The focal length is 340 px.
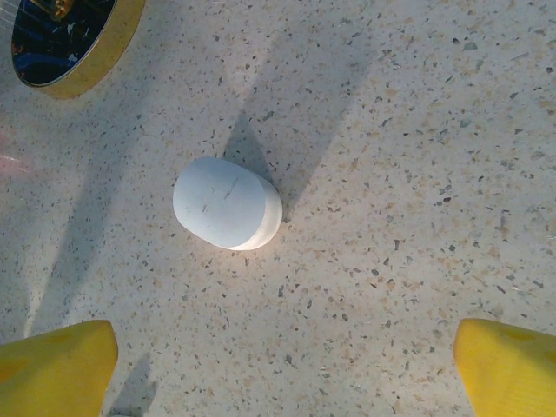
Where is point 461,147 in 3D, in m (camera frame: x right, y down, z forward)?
(0.077, -0.027, 0.143)

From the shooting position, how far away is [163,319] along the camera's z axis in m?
0.202

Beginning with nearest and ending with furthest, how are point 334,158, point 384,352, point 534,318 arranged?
point 534,318 < point 384,352 < point 334,158

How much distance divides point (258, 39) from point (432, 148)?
0.124 metres

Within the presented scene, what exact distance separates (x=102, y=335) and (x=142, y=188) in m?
0.157

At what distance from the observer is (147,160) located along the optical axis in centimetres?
23.2

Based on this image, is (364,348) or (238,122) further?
(238,122)

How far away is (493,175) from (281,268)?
0.102m

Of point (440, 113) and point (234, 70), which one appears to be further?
point (234, 70)

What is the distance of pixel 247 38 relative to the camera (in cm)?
20.9

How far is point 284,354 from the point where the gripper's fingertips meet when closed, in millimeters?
79

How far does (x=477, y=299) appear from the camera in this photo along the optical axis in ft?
0.432

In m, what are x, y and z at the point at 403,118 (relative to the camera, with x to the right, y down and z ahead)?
(0.057, -0.043, 0.157)

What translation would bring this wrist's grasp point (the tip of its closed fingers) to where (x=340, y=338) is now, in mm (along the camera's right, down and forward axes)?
(26, 22, 60)

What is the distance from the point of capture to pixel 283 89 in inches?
7.48

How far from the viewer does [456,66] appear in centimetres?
15.0

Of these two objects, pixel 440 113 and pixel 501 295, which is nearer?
pixel 501 295

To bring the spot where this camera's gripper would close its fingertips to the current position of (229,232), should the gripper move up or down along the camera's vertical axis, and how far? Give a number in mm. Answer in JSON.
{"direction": "up", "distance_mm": 25}

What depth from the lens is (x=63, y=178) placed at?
0.274m

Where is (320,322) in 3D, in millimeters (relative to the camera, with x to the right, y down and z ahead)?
(19, 52, 159)

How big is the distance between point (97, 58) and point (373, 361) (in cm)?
28.1

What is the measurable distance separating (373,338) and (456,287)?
0.040 metres

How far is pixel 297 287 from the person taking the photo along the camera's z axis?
0.167 m

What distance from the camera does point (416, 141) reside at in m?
0.152

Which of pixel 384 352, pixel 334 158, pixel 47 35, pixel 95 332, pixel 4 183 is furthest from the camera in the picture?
pixel 4 183

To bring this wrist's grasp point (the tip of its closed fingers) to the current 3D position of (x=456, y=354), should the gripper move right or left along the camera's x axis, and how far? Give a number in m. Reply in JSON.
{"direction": "right", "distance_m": 0.048}
